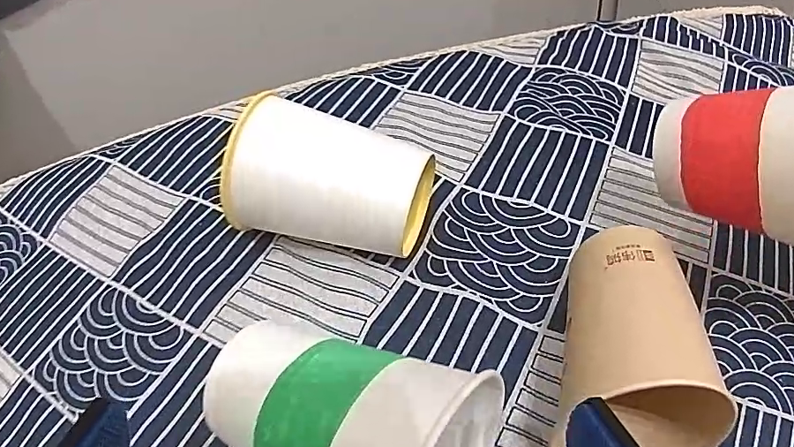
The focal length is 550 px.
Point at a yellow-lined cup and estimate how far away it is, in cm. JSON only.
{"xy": [300, 171], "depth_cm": 24.6}
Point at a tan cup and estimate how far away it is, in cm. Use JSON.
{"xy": [638, 352], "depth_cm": 15.4}
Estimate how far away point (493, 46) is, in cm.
40.4
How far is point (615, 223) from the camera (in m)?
0.27
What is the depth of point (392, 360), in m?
0.17
